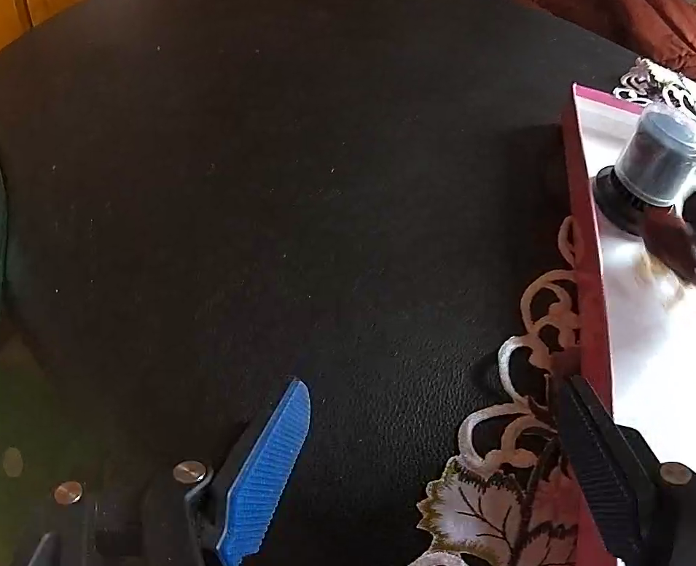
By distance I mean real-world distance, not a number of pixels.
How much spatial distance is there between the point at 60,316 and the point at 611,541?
24.0cm

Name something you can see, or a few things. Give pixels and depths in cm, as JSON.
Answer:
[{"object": "box", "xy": [595, 307], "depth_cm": 16.8}, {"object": "cylinder", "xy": [657, 168], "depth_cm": 19.0}, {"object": "black table", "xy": [237, 161], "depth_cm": 25.5}]

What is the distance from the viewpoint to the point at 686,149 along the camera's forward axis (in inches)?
6.85

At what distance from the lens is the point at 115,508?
0.075 m

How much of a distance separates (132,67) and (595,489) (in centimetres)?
41.8

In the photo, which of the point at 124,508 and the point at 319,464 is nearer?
the point at 124,508

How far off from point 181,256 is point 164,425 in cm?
8.5

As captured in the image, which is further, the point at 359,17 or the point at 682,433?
the point at 359,17

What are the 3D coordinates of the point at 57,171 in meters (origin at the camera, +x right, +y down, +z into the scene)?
(-0.204, -0.071, 0.256)

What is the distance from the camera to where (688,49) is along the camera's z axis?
1.526ft

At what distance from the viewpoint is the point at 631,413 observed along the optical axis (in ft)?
0.529

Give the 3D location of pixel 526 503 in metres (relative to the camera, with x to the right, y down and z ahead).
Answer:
(0.063, 0.085, 0.145)

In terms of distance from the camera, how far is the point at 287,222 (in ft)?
0.747

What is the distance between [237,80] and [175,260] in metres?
0.166

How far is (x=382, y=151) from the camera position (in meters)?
0.259

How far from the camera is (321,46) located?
337 millimetres

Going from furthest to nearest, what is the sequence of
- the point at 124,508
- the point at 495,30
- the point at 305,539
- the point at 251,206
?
the point at 495,30 > the point at 251,206 > the point at 305,539 > the point at 124,508

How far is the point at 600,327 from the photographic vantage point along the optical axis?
6.27 inches
